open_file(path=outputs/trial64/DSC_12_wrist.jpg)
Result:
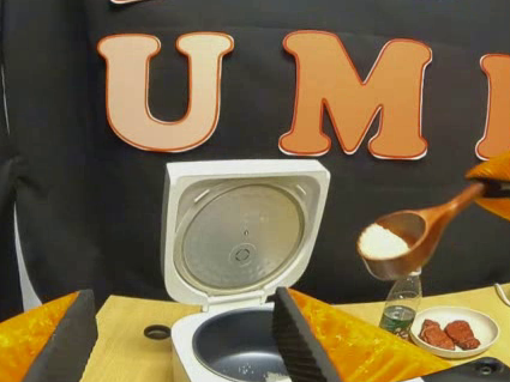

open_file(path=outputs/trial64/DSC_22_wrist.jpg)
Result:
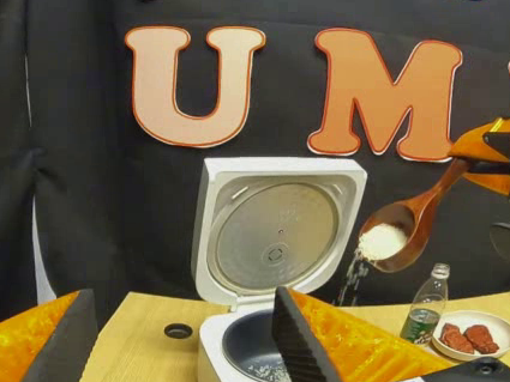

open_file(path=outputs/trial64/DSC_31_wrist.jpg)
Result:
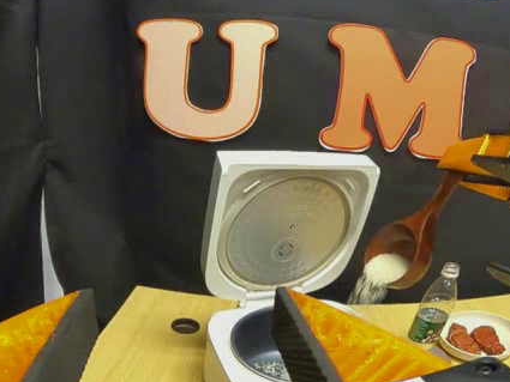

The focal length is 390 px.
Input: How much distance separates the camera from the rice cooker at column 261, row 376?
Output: 0.369 m
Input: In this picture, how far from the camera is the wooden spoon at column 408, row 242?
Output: 0.405 m
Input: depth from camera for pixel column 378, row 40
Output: 0.755 m
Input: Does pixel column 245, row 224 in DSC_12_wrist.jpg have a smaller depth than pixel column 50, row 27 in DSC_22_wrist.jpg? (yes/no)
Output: yes
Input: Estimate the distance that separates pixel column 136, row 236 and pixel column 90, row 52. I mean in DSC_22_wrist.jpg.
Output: 0.548 m
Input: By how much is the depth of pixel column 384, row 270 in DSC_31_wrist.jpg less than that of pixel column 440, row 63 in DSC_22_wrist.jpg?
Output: 0.367 m
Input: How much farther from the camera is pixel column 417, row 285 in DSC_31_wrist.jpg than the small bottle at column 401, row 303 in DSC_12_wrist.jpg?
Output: 0.310 m
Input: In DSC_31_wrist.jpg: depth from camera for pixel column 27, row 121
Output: 0.795 m
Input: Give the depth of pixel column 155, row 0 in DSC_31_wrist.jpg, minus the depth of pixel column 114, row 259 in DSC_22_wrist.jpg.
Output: -0.221 m
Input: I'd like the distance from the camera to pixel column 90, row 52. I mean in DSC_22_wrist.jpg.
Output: 0.806 m
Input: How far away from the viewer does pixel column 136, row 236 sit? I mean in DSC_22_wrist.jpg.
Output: 0.957 m
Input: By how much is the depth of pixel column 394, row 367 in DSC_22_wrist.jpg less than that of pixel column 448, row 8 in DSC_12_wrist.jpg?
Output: 0.681 m
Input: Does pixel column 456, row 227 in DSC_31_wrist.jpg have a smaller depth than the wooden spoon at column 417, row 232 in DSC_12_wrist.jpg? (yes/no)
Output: no
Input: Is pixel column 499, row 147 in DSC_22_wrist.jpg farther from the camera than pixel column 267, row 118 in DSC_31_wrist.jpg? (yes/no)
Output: no
